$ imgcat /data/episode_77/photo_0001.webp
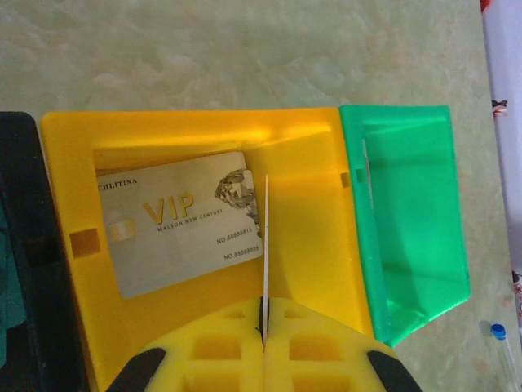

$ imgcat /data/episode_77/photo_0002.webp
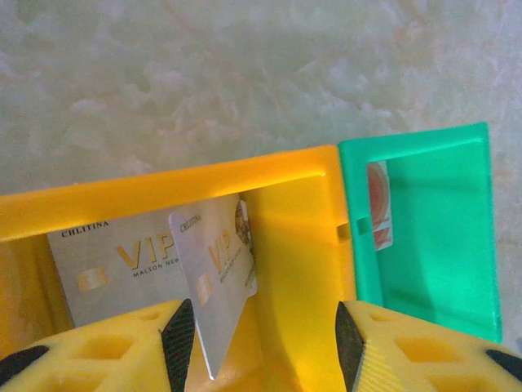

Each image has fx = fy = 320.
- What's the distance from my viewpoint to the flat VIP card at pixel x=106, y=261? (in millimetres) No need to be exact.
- Estimated at 141 millimeters.
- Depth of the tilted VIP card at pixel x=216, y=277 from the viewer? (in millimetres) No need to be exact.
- That's 132 millimeters.
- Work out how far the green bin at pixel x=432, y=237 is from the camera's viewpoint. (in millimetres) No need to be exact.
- It's roughly 221 millimeters from the lens.
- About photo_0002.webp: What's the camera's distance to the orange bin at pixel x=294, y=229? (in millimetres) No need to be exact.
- Approximately 147 millimeters.
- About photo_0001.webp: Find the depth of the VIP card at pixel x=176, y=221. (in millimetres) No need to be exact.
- I'd say 167 millimeters.
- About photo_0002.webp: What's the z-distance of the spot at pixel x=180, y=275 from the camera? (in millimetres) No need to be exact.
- Approximately 159 millimeters.
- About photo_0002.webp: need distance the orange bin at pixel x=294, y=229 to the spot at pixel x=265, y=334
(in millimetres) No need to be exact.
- Straight line: 79 millimeters.
